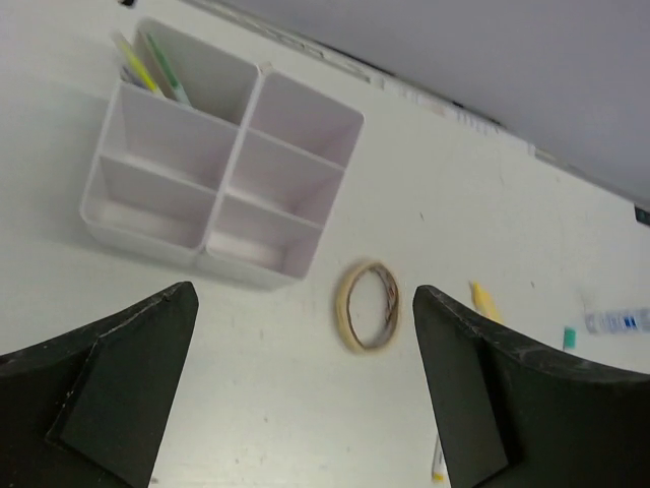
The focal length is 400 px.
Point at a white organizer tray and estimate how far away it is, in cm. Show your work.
Position in the image: (221, 185)
Edges: (104, 123), (331, 207)
Apparent size = √((331 − 104)² + (207 − 123)²) = 242 px
Physical size ≈ 19.3 cm
Depth = focal length × physical size / apparent size = 400 × 19.3 / 242 = 31.9 cm
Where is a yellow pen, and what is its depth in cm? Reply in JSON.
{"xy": [123, 45], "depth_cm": 28.5}
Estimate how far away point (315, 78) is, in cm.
50.7
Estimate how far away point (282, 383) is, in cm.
39.8
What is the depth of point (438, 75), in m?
0.583
